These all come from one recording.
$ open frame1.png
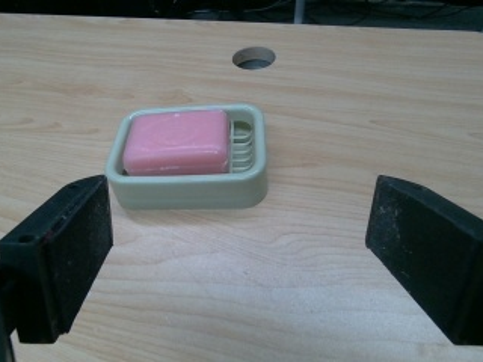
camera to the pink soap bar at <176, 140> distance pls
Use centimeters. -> 23.8 centimetres.
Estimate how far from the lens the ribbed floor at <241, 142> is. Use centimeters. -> 27.9 centimetres.
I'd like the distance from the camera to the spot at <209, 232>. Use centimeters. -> 23.8 centimetres.
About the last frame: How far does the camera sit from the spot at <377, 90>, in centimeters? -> 33.3 centimetres.
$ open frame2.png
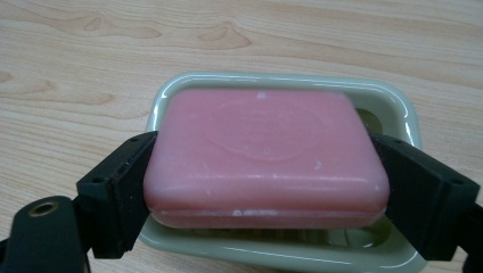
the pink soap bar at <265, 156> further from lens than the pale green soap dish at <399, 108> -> No.
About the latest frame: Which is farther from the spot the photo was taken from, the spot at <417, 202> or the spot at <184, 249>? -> The spot at <184, 249>.
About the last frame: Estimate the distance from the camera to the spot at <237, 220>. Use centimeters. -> 7.4 centimetres.
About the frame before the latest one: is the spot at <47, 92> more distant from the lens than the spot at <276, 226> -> Yes.
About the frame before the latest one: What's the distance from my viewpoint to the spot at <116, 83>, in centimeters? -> 37.0 centimetres.
